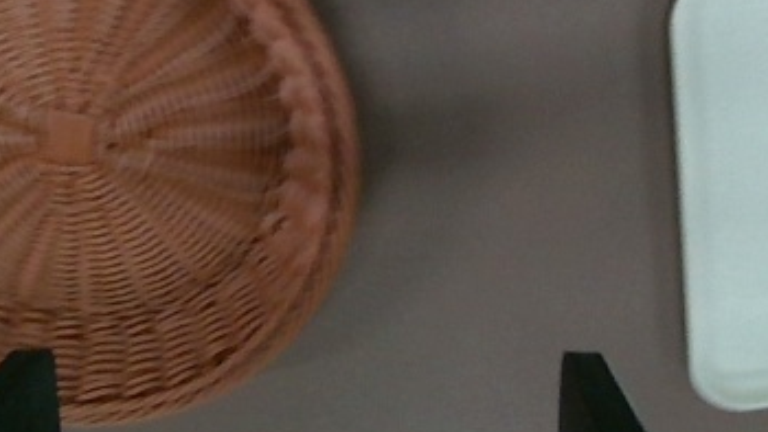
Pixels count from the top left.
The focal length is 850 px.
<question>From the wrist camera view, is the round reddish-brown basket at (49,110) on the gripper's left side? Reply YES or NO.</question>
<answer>YES.</answer>
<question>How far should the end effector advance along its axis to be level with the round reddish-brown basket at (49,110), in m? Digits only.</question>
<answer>0.275</answer>
